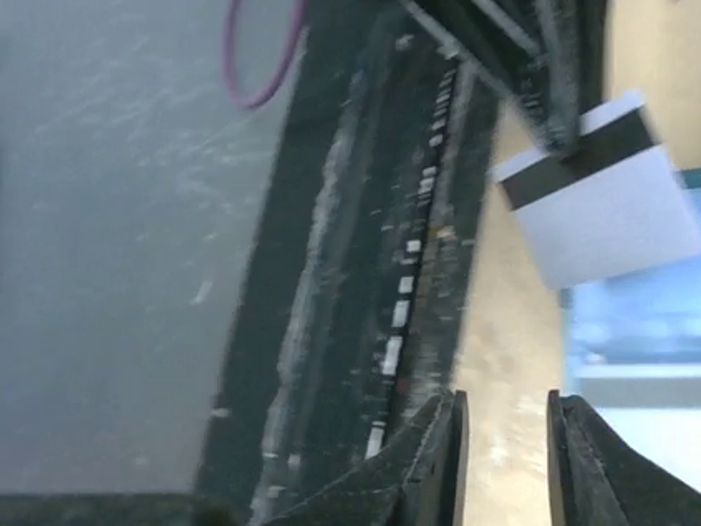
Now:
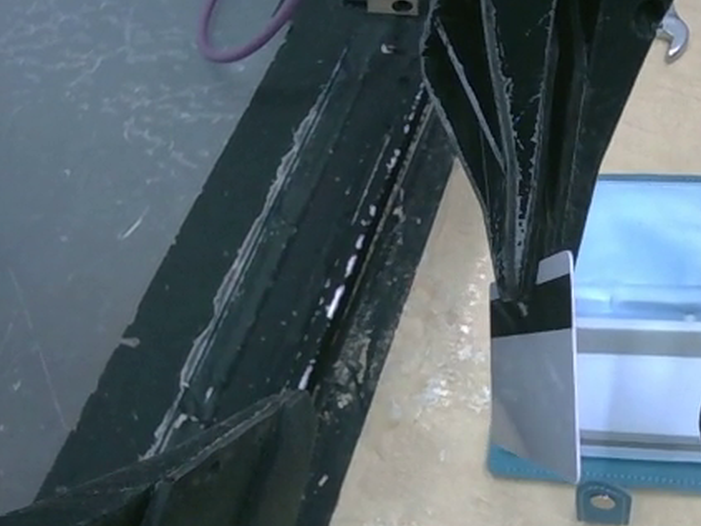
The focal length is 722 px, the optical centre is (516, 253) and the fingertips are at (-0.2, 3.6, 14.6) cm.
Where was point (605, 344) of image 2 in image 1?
[668, 396]
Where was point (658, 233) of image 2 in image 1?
out of view
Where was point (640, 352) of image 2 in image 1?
out of view
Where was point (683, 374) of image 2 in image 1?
out of view
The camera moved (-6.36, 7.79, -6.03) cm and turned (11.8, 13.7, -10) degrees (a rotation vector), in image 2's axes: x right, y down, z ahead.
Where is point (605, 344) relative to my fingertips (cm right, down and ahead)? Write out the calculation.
Match in image 1: (668, 396)
Lens distortion: small
Corrected for the turn = (668, 396) rotated by (-11.8, -13.7, 10) degrees = (456, 566)
Shift in y = 566 − 344 = 222 px
Pixels from centre = 566 − 253 = 313 px
Depth = (focal length × move down − pixels from centre × move ahead) ÷ shift = (722 × 7.79 − 313 × (-6.03)) ÷ 222 = (5624.38 − (-1887.39)) ÷ 222 = 7511.77 ÷ 222 = 33.8 cm
Right of the camera = (x − centre x) × depth ÷ focal length = (605 − 516) × 33.8 ÷ 722 = 4.2 cm
Down from the camera = (y − centre y) × depth ÷ focal length = (344 − 253) × 33.8 ÷ 722 = 4.3 cm
From the fingertips = (right, down, depth) − fingertips = (4.2, 4.3, 33.8) − (-0.2, 3.6, 14.6) = (4.4, 0.7, 19.2) cm
Between the fingers? no
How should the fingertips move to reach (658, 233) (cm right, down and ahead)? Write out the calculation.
Match in image 1: out of view, so can't triangulate
Depth by eye ≈ 35.6 cm
Right of the camera = (x − centre x) × depth ÷ focal length = (658 − 516) × 35.6 ÷ 722 = 7.0 cm
Down from the camera = (y − centre y) × depth ÷ focal length = (233 − 253) × 35.6 ÷ 722 = -1.0 cm
From the fingertips = (right, down, depth) − fingertips = (7.0, -1.0, 35.6) − (-0.2, 3.6, 14.6) = (7.2, -4.6, 21.0) cm
Between the fingers? no
